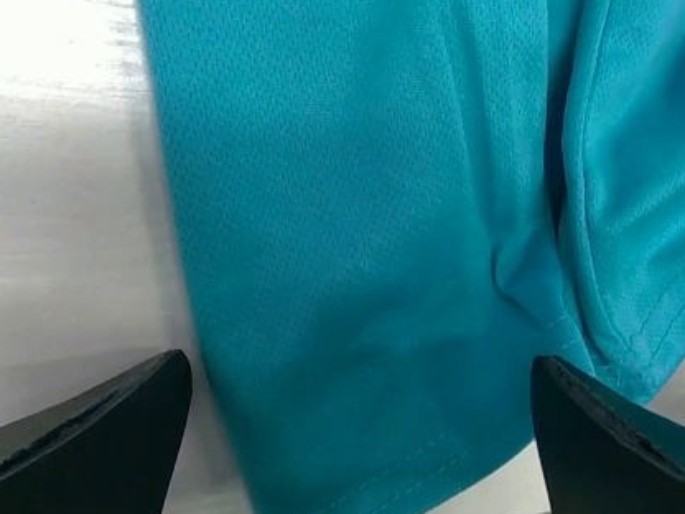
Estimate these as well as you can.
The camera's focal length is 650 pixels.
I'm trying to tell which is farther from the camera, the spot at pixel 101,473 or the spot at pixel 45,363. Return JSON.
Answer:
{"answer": "spot at pixel 45,363"}
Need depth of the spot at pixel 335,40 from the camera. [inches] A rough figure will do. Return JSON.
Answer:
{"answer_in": 6}
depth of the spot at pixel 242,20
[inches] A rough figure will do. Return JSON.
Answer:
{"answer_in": 6}
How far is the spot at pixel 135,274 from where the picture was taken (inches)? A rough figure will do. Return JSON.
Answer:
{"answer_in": 6}
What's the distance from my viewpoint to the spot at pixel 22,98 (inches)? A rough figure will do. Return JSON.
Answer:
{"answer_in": 5}
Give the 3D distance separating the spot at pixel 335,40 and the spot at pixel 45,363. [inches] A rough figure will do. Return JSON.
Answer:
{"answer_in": 4}
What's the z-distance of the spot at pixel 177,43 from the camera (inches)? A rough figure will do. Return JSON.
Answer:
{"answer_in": 5}
